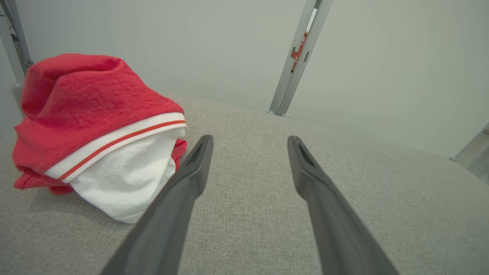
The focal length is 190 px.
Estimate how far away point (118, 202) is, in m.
0.167
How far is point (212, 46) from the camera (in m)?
0.661
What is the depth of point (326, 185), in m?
0.073
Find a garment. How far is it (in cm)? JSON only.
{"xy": [99, 119], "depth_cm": 16.5}
